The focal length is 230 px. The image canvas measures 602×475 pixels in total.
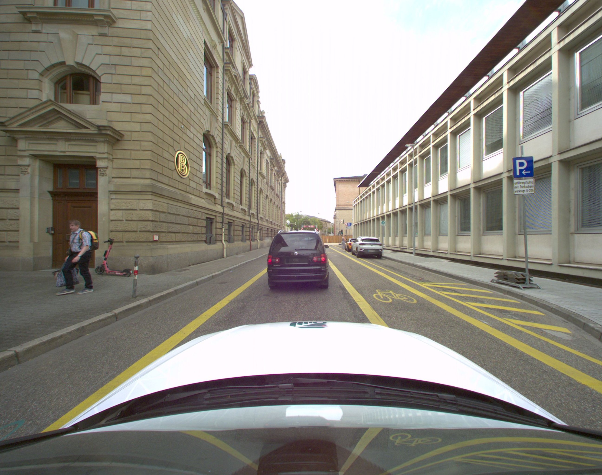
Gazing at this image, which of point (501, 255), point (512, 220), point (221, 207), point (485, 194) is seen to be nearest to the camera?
point (512, 220)

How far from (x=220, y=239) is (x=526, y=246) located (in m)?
15.6

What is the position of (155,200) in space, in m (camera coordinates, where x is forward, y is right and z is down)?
(8.57, -5.72, -1.34)

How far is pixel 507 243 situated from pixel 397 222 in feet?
44.3

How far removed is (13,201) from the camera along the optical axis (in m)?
7.92

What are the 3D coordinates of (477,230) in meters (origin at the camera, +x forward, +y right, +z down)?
(11.48, 8.78, -0.27)

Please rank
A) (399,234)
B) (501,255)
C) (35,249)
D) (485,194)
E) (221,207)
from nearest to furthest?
(35,249) → (501,255) → (485,194) → (221,207) → (399,234)

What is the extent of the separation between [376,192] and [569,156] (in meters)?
22.1

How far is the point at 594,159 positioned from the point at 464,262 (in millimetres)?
6738

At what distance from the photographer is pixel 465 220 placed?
533 inches

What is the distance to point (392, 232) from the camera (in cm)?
2322

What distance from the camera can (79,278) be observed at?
566 cm

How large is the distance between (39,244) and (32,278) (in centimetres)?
216

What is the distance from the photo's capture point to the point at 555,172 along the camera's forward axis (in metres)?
7.68

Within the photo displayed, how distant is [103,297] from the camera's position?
5260 millimetres

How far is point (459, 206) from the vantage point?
518 inches

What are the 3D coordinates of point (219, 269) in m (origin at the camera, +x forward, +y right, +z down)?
(10.41, -3.97, 1.51)

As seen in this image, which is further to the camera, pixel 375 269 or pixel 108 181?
pixel 375 269

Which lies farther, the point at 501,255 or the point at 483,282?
the point at 501,255

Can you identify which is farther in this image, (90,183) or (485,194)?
(485,194)

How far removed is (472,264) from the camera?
1124 cm

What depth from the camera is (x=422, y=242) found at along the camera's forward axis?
1732 cm

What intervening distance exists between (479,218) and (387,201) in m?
14.0
